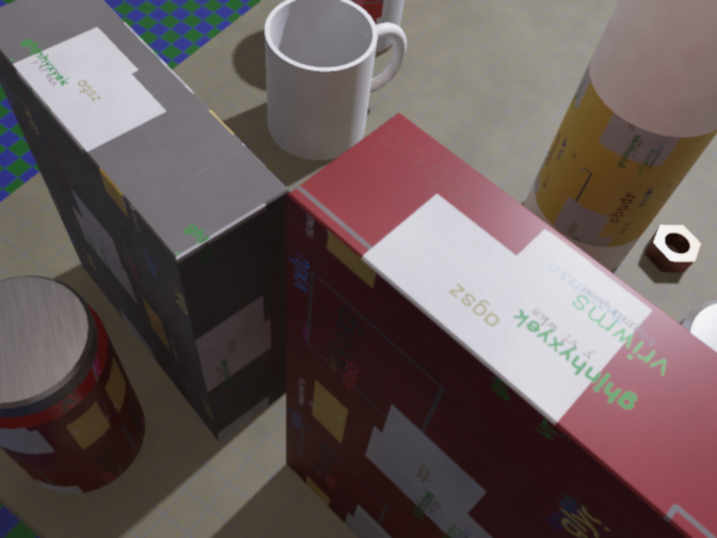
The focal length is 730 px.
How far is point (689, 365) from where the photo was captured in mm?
202

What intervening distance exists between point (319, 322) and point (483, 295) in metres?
0.078

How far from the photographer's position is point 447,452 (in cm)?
25.5

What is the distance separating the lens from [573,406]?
0.633 feet

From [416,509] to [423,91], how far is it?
0.413m

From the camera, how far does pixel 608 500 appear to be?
19.4 centimetres

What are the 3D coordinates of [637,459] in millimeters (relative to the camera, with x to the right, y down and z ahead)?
(71, 49, 187)

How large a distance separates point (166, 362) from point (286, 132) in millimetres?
214

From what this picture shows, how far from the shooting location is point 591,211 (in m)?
0.489

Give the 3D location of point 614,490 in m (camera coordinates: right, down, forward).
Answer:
(0.066, 0.057, 0.189)

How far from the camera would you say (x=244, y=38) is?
0.654m

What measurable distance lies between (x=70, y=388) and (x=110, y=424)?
0.058 m

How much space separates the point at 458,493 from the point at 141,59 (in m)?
0.231

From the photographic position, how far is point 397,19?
2.097ft

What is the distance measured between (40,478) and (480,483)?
0.276 meters

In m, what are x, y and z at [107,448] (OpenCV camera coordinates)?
(-0.138, 0.099, 0.400)

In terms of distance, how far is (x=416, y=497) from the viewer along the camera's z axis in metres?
0.310

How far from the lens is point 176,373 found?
0.440 meters
